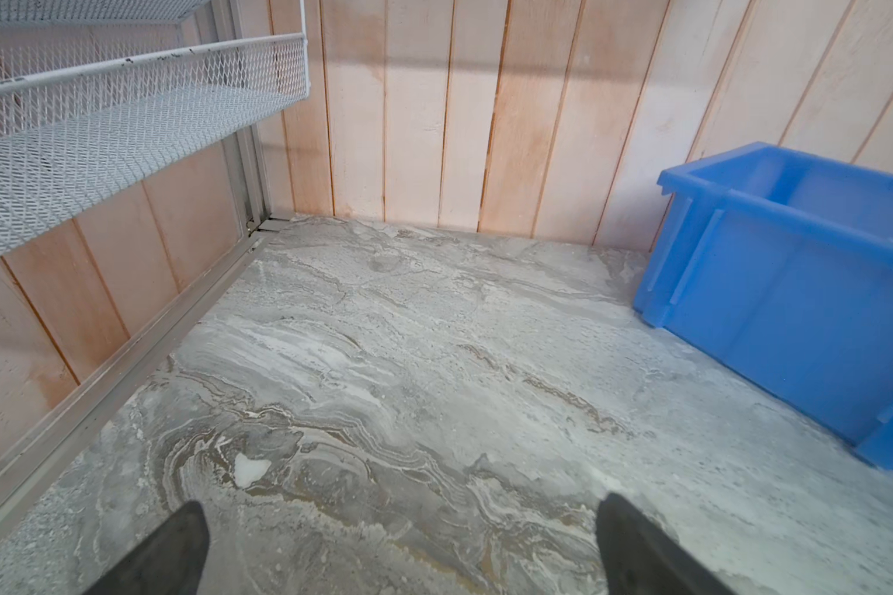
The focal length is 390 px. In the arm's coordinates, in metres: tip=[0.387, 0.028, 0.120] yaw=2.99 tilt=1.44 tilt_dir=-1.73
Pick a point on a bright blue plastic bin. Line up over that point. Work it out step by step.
Bright blue plastic bin: pixel (812, 268)
Spot straight below the gripper: below the image
Error right in the image: about 0.242 m
Error up in the image: about 0.145 m
Image right, in the arm's axes = (cos(yaw), sin(yaw)) = (cos(2.99), sin(2.99)) = (-0.989, 0.151)
Image up, in the arm's axes = (-sin(yaw), cos(yaw)) = (-0.151, -0.989)
Move = error right * image right + error up * image up = 0.242 * (-0.989, 0.151) + 0.145 * (-0.151, -0.989) = (-0.261, -0.107) m
Target = tip + move = (0.387, 0.028) + (-0.261, -0.107) = (0.126, -0.079) m
Length of the move = sqrt((-0.261)^2 + (-0.107)^2) = 0.282 m
Lined up to begin with (within 0.02 m)? 0.282 >= 0.02, so no
